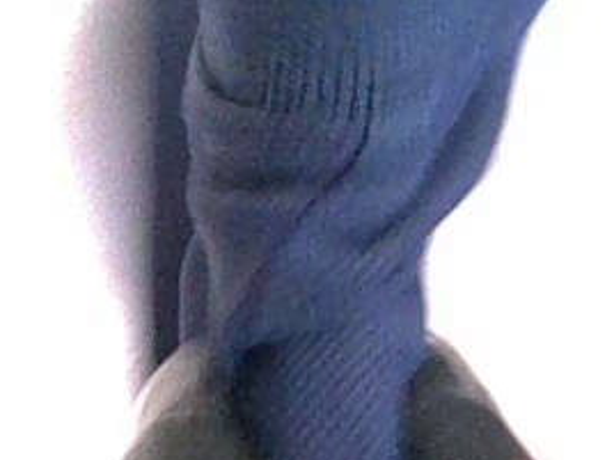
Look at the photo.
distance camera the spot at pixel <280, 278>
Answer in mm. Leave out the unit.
68
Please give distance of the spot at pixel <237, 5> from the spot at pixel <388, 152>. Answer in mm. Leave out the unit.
16
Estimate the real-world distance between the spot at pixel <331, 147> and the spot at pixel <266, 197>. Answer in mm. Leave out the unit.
6
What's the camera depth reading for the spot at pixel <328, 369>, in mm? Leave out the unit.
68
